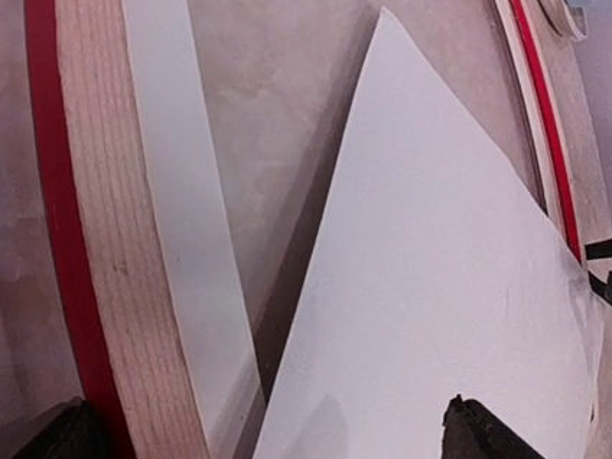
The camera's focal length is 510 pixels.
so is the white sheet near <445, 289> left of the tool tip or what No.
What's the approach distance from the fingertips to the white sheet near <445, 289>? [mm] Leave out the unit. 99
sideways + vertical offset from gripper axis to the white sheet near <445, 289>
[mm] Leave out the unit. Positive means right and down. (75, 43)
